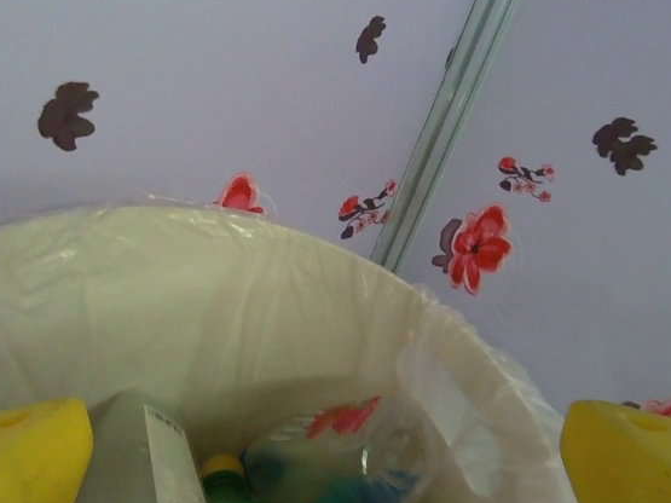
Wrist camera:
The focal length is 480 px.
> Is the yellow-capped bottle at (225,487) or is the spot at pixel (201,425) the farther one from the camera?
the spot at pixel (201,425)
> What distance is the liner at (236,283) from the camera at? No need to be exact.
~305mm
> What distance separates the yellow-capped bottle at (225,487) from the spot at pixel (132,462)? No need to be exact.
~71mm
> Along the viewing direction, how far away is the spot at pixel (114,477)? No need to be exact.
~235mm
